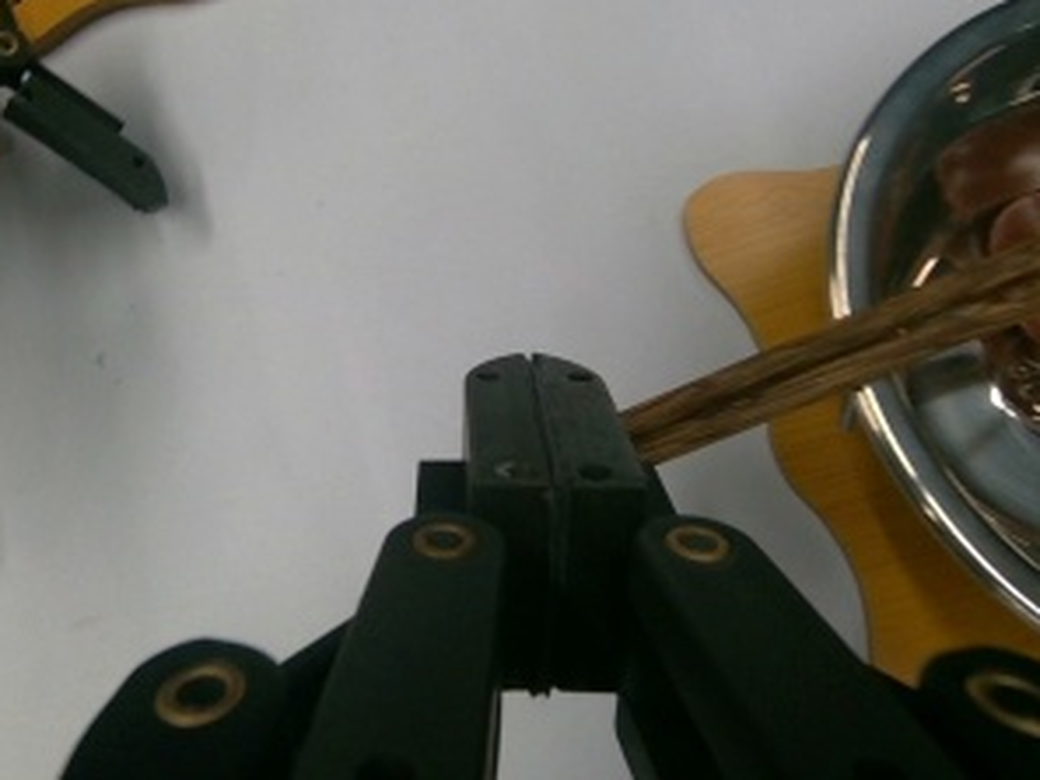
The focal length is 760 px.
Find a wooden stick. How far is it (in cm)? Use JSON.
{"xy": [985, 299], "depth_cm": 12.1}
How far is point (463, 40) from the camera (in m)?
0.21
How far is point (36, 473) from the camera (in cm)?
19.0
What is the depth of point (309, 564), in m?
0.18
